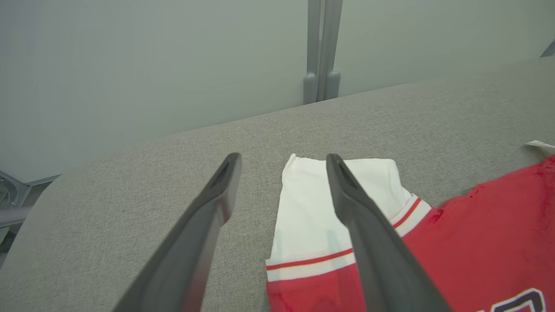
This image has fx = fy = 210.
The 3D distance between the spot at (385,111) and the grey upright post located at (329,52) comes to 321mm.
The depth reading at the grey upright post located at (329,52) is 558mm.
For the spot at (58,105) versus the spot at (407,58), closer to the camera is the spot at (58,105).
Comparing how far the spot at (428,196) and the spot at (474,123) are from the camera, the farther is the spot at (474,123).
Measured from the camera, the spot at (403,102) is 320mm away.
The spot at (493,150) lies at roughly 241mm from the camera.
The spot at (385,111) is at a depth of 308mm.
